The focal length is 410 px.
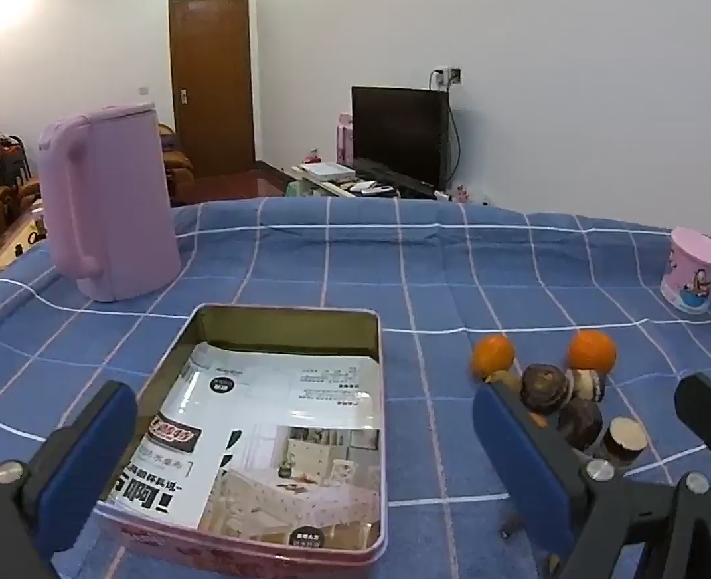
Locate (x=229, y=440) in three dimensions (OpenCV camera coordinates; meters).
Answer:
(-0.082, 0.102, 0.249)

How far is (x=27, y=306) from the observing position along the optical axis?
34.9 centimetres

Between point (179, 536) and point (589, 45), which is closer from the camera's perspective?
point (179, 536)

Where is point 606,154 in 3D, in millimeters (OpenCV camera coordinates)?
(846, -423, 1103)

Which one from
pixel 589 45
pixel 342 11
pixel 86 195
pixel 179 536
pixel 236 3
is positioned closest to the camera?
pixel 179 536

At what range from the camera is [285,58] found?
3.206 m

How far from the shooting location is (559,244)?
49.3cm

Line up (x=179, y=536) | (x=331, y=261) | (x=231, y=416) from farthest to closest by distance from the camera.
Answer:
1. (x=331, y=261)
2. (x=231, y=416)
3. (x=179, y=536)

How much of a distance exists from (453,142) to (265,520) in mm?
1809

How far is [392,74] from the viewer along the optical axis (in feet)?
6.575

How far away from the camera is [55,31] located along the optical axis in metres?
2.586

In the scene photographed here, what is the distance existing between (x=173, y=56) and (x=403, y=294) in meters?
4.249

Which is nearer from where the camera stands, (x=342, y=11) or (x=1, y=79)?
(x=342, y=11)

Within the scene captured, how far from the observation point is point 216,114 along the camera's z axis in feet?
12.809

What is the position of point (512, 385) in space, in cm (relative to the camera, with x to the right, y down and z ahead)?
(11.9, 7.2, 28.4)

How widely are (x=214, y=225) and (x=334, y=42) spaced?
249.7cm

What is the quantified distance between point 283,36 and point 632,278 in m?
3.654

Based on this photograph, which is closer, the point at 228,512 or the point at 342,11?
the point at 228,512

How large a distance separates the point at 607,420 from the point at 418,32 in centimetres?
200.1

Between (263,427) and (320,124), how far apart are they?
117.34 inches

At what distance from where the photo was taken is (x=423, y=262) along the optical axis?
0.484 meters

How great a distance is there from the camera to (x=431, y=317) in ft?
1.308

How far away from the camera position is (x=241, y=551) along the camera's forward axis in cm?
14.8
